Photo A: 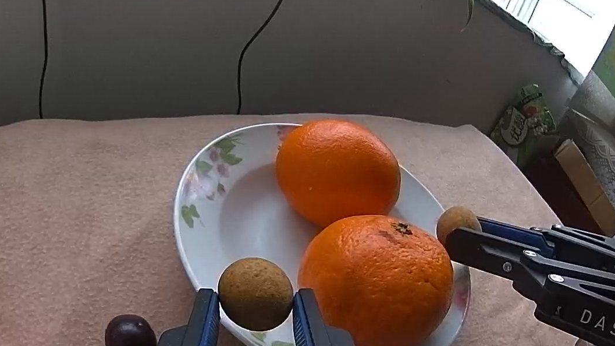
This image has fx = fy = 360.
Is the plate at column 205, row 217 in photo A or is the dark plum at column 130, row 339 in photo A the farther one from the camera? Probably the plate.
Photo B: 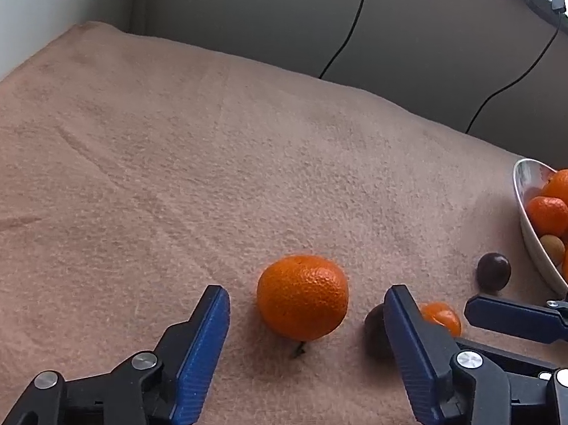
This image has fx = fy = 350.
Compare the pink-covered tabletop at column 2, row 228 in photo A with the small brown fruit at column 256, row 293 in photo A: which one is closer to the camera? That would be the small brown fruit.
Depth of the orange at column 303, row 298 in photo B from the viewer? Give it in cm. 12.8 centimeters, roughly.
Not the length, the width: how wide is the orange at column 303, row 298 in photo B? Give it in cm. It's about 3.7 centimeters across.
